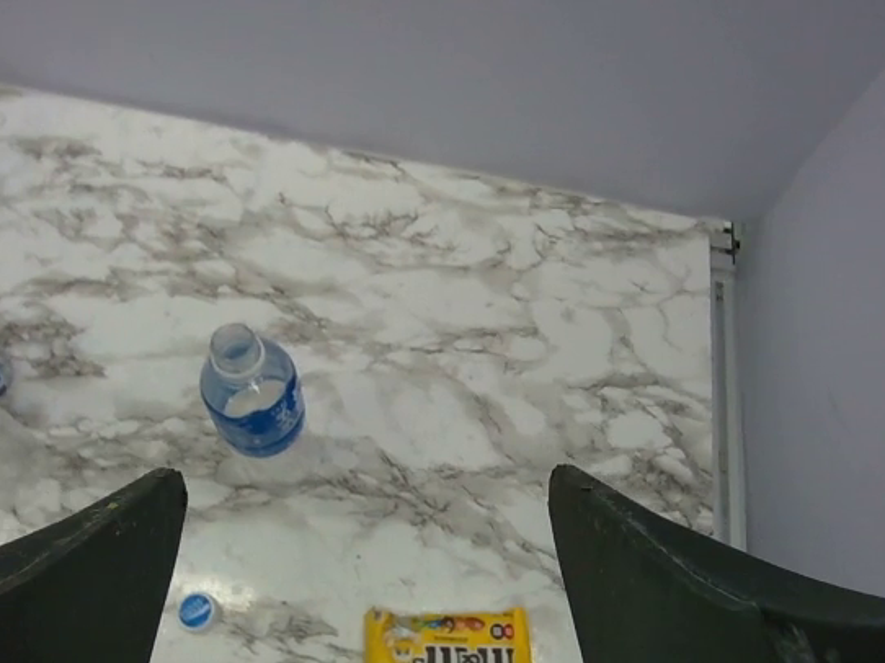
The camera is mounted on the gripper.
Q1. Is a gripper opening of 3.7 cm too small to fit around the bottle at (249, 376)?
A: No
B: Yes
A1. B

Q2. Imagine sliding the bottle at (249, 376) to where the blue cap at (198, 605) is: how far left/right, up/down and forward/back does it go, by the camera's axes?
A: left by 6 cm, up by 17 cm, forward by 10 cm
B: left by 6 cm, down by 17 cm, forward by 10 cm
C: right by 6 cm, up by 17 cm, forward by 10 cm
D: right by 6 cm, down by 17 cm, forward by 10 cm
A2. B

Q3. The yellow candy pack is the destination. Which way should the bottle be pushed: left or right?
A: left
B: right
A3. B

